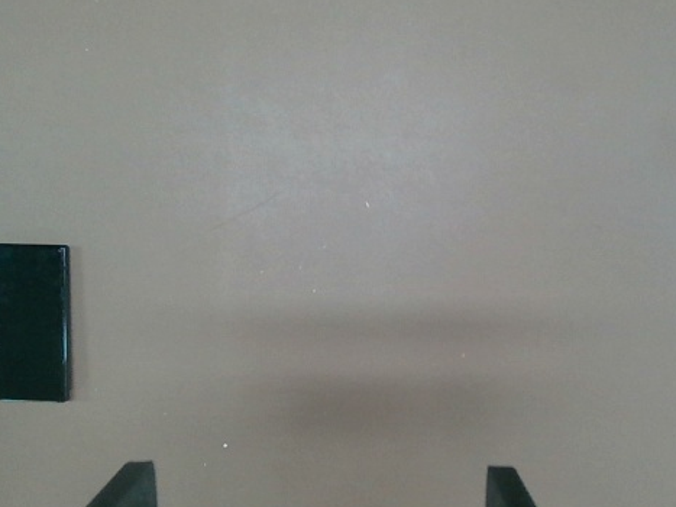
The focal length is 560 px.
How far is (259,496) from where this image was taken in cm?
57.1

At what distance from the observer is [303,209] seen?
0.553 m

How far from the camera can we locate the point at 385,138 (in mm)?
546

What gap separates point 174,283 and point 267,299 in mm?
93

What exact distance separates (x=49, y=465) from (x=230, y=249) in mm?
293

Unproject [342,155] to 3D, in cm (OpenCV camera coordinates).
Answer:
(0.5, -9.4, 54.9)

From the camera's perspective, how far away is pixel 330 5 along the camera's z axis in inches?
21.30

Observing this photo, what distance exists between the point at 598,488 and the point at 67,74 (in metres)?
0.673

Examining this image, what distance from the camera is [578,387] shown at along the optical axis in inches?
21.72

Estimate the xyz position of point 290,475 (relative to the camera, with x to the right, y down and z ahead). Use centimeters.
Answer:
(-4.9, 22.8, 56.8)

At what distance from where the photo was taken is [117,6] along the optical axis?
549 mm

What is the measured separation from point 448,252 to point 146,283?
30.0 centimetres

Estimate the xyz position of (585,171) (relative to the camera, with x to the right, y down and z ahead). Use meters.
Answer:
(0.243, -0.080, 0.540)

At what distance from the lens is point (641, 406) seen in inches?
21.64

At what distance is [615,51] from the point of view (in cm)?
53.3

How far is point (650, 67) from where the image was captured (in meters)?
0.532

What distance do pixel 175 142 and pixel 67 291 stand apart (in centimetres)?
18.4

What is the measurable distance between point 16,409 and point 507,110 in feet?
1.888

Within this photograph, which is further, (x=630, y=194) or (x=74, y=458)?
(x=74, y=458)
